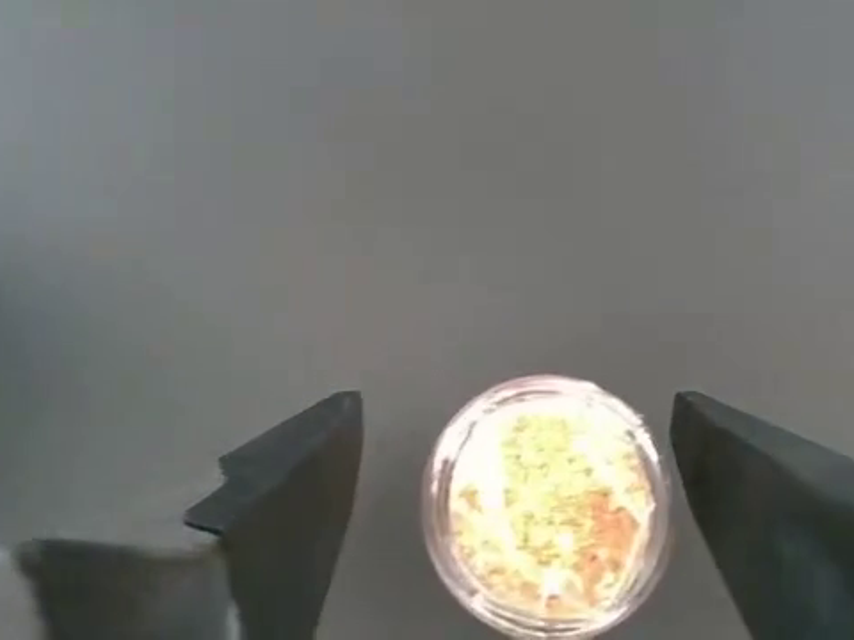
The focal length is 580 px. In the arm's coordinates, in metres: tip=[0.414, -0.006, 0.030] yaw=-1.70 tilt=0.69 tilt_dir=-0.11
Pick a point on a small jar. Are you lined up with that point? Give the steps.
Small jar: pixel (548, 491)
Where the gripper would land if lowered straight down: (517, 426)
Gap right in the image: about 0.003 m
Gap up in the image: about -0.014 m
Image right, in the arm's axes = (cos(yaw), sin(yaw)) = (cos(-1.70), sin(-1.70)) = (-0.129, -0.992)
Image up, in the arm's axes = (-sin(yaw), cos(yaw)) = (0.992, -0.129)
Move = gap right * image right + gap up * image up = 0.003 * (-0.129, -0.992) + (-0.014) * (0.992, -0.129) = (-0.014, -0.001) m
New position = tip + move = (0.414, -0.006) + (-0.014, -0.001) = (0.400, -0.007) m
Length of the move = sqrt((-0.014)^2 + (-0.001)^2) = 0.014 m
Lined up (within 0.02 m)? 0.014 < 0.02, so yes
